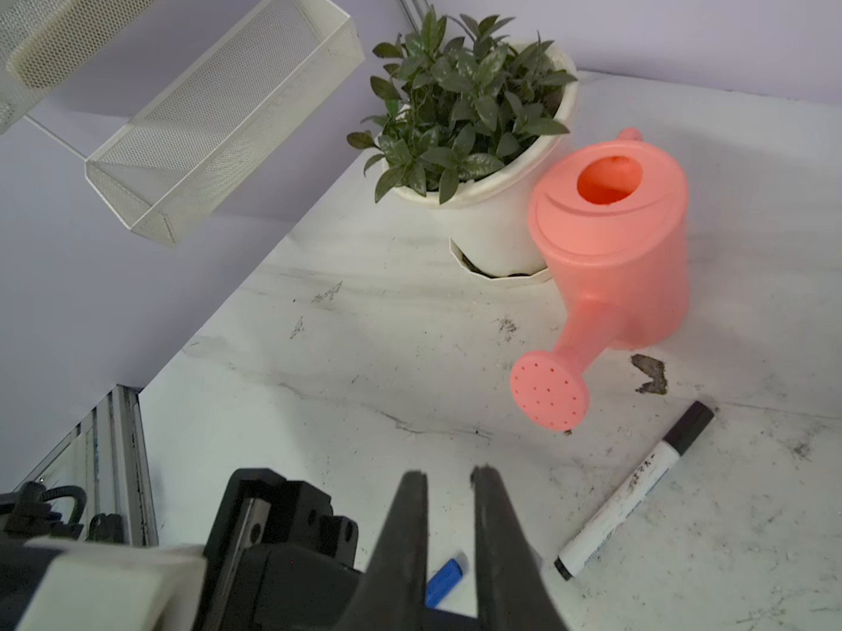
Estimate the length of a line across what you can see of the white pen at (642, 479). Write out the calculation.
Real size ≈ 13.7 cm
Opposite edges: (560, 572), (707, 407)
Size in the image = √((707 - 560)² + (572 - 407)²) = 221 px
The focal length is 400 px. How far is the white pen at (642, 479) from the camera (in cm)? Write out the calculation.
Depth = focal length × real size / size in the image = 400 × 13.7 / 221 = 24.8 cm
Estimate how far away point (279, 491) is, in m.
0.163
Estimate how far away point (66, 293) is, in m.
0.530
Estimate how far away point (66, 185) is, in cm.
48.4
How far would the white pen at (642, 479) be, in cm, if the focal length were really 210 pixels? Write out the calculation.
Depth = focal length × real size / size in the image = 210 × 13.7 / 221 = 13.0 cm
